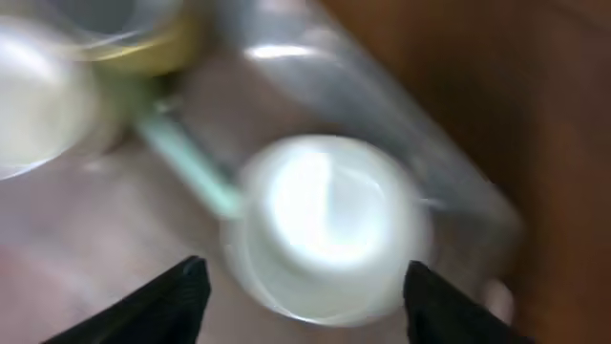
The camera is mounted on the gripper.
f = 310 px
> Find the difference in distance from the camera, the surface at <412, 79> versus the surface at <92, 96>. Reply in plain English.
Just about 4.3 centimetres.
> Estimate the distance from the camera to the surface at <553, 219>. Reply in plain English.
Approximately 31.5 centimetres.
> Estimate the distance from the camera to the bowl seen at <328, 215>. Reply in plain English.
It's 21.2 centimetres away.
> Could you estimate how much farther the surface at <434, 33> is from the camera than the surface at <145, 107>? Reply in plain English.
Estimated 3.8 centimetres.
> Estimate the camera's range to the surface at <409, 73>. Reply in plain English.
Roughly 28.5 centimetres from the viewpoint.
> What depth does the camera see the surface at <193, 292> at? Reply in plain English.
8.4 centimetres, roughly.
